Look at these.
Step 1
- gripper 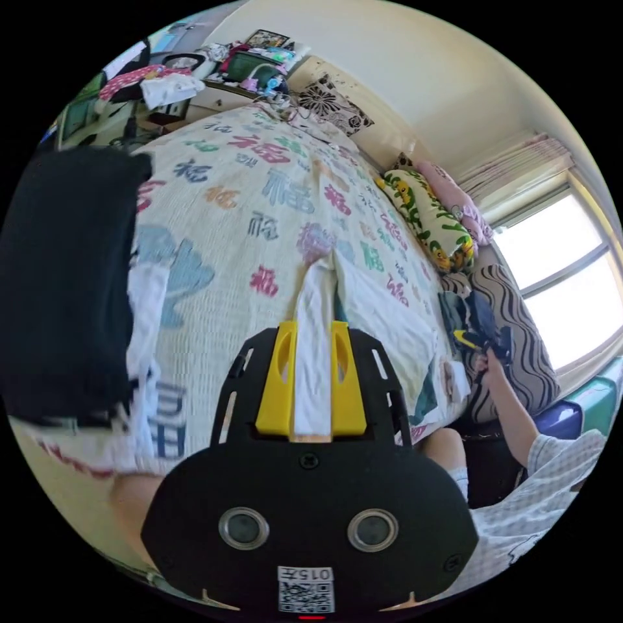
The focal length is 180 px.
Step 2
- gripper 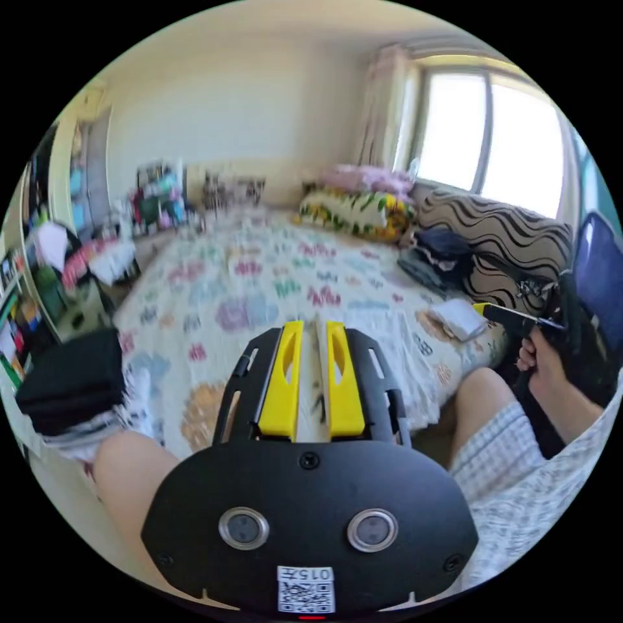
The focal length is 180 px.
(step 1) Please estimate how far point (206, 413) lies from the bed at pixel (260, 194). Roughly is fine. It comes to 486 mm.
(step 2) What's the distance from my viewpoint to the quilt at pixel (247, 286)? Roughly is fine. Roughly 777 mm.
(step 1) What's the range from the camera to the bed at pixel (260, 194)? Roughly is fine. About 397 mm.
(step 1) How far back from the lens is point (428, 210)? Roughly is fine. Close to 1211 mm.
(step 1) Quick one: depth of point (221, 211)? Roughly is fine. It's roughly 318 mm from the lens.
